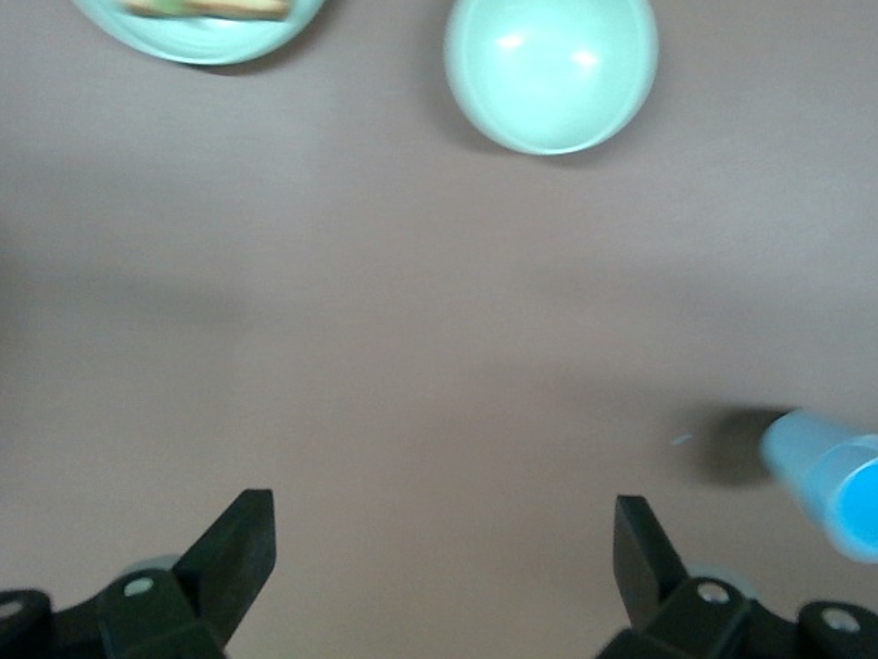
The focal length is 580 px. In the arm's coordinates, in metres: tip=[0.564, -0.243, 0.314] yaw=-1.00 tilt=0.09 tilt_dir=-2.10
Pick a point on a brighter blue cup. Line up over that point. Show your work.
Brighter blue cup: pixel (875, 495)
Going straight down, the gripper lands at: (453, 318)
Error right in the picture ~ 0.309 m
Error up in the picture ~ -0.125 m
Picture right, in the arm's axes = (cos(yaw), sin(yaw)) = (cos(-1.00), sin(-1.00)) = (0.540, -0.841)
Picture up, in the arm's axes = (-sin(yaw), cos(yaw)) = (0.841, 0.540)
Move = error right * picture right + error up * picture up = 0.309 * (0.540, -0.841) + (-0.125) * (0.841, 0.540) = (0.062, -0.327) m
Target = tip + move = (0.564, -0.243) + (0.062, -0.327) = (0.626, -0.570) m
Length of the move = sqrt(0.062**2 + (-0.327)**2) = 0.333 m
Lined up before moving (within 0.02 m)? 0.333 >= 0.02, so no
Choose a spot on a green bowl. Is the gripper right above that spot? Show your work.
Green bowl: pixel (552, 46)
Going straight down, the gripper lands at: (453, 318)
Error right in the picture ~ 0.080 m
Error up in the picture ~ 0.208 m
Picture right, in the arm's axes = (cos(yaw), sin(yaw)) = (cos(-1.00), sin(-1.00)) = (0.540, -0.841)
Picture up, in the arm's axes = (-sin(yaw), cos(yaw)) = (0.841, 0.540)
Move = error right * picture right + error up * picture up = 0.080 * (0.540, -0.841) + 0.208 * (0.841, 0.540) = (0.218, 0.045) m
Target = tip + move = (0.564, -0.243) + (0.218, 0.045) = (0.782, -0.198) m
Length of the move = sqrt(0.218**2 + 0.045**2) = 0.223 m
Lined up (within 0.02 m)? 0.223 >= 0.02, so no
